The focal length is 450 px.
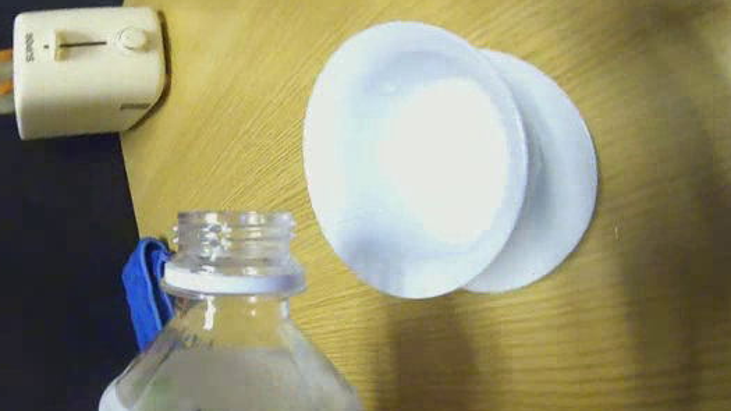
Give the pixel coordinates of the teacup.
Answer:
[415, 159]

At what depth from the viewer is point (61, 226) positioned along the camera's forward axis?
47.5cm

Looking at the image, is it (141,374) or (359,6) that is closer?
(141,374)

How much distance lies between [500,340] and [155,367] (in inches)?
5.20

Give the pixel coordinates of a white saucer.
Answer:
[557, 180]

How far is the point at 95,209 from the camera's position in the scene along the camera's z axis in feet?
1.69

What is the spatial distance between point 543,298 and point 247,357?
113 millimetres

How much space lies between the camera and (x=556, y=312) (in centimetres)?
14.8

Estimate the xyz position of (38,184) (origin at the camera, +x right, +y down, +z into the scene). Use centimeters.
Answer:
(-41.7, -4.7, 46.6)

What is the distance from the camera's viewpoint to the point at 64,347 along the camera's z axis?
41.7 centimetres

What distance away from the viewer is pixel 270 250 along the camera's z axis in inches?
3.61

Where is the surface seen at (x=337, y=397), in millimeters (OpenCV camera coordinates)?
(-4, 47, 89)

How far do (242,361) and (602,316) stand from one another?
4.72 inches

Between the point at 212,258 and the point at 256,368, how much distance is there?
0.03 meters

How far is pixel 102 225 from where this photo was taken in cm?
51.5

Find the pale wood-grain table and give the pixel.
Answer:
(696,347)

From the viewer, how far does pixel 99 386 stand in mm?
424

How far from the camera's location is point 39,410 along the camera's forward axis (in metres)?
0.36
